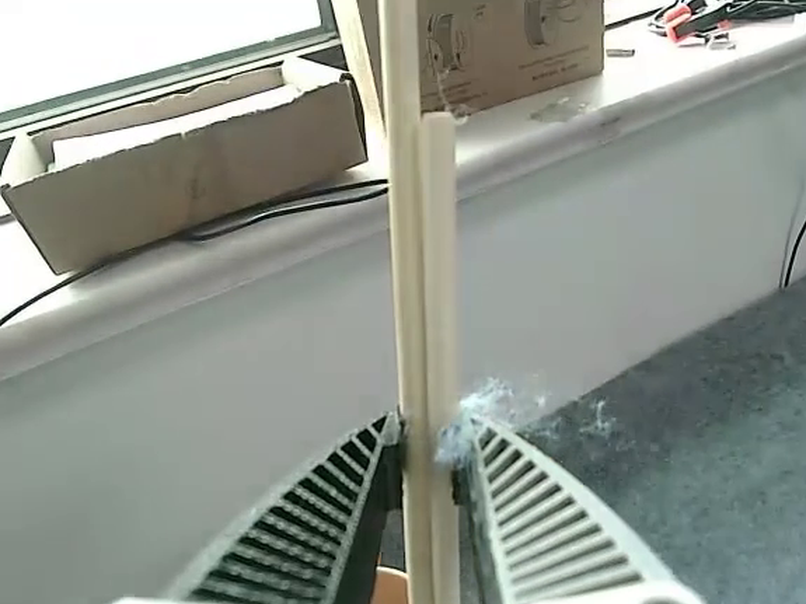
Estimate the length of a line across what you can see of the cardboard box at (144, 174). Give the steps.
Actual size ≈ 18.9 cm
Edges: (12, 213), (359, 113)
Size in the image = √((359 - 12)² + (213 - 113)²) = 361 px
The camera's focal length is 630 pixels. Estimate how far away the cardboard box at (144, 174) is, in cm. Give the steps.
Distance from the camera = focal length × actual size / size in the image = 630 × 18.9 / 361 = 33.0 cm
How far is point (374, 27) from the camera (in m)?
0.426
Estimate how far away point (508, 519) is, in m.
0.100
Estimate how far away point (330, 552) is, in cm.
9.3
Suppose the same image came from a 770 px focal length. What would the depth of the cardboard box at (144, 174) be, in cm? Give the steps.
Distance from the camera = focal length × actual size / size in the image = 770 × 18.9 / 361 = 40.3 cm
